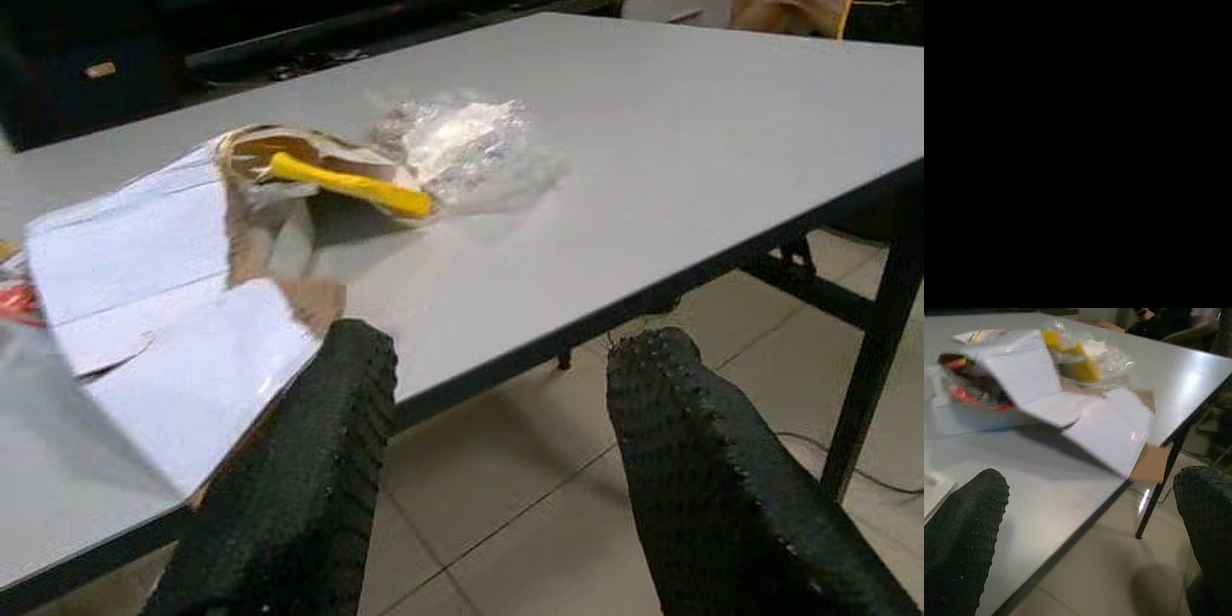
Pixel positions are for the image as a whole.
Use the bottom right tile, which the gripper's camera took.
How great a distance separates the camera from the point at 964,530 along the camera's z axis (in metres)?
0.065

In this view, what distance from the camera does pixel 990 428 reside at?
9.61 inches

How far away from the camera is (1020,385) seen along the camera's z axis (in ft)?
0.731

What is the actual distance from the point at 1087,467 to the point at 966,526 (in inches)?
6.16

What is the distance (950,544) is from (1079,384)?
33.1cm

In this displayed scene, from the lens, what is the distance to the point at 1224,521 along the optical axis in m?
0.074

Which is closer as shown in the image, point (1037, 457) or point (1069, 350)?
point (1037, 457)

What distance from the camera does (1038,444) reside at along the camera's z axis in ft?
0.770

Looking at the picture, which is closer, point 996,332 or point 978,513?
point 978,513

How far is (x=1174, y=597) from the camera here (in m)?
0.843

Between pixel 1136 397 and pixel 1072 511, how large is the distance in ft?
0.455

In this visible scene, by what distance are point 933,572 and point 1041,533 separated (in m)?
0.107

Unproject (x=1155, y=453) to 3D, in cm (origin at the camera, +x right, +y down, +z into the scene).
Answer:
(7.1, -0.8, 24.2)

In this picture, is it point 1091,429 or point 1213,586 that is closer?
point 1213,586

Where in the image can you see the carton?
(1072,417)

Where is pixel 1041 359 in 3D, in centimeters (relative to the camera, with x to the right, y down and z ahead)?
(-3.8, -10.6, 26.7)

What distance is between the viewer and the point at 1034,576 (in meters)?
0.141

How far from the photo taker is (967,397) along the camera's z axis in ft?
0.699
